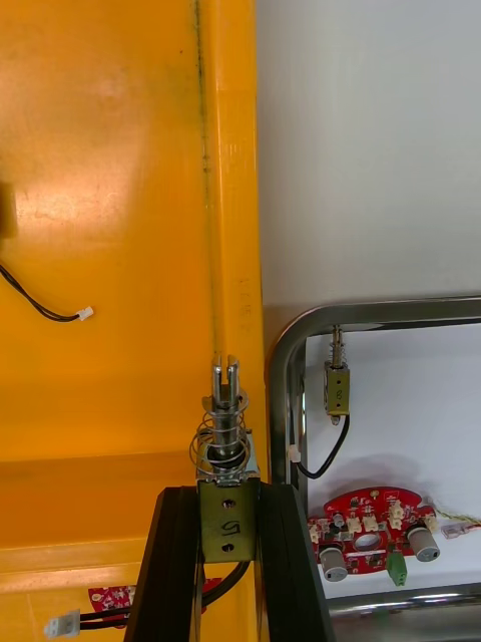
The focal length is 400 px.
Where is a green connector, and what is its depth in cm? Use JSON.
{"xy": [396, 565], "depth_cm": 27.7}
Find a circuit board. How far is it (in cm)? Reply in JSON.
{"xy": [365, 529], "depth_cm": 26.5}
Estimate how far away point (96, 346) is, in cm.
23.7
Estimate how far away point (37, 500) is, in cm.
22.1
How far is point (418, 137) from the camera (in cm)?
22.0
